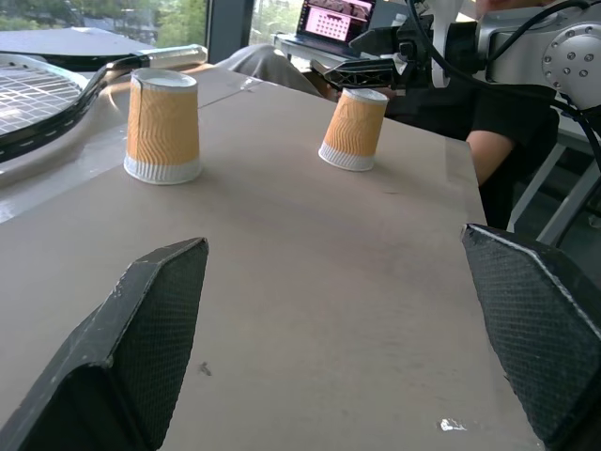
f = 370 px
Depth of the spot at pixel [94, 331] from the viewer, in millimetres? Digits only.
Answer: 60
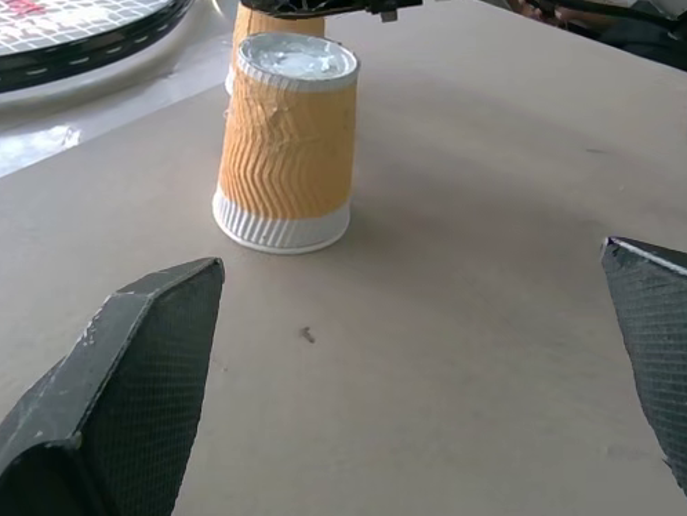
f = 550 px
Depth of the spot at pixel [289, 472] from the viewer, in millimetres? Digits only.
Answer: 173
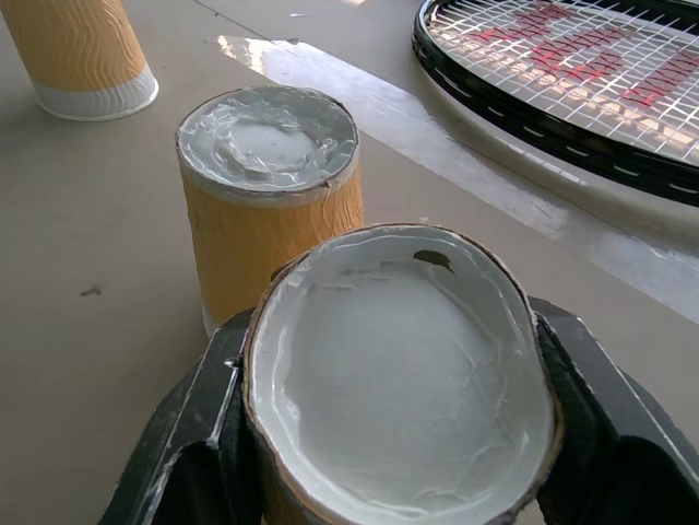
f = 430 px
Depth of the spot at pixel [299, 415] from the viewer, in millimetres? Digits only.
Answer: 69
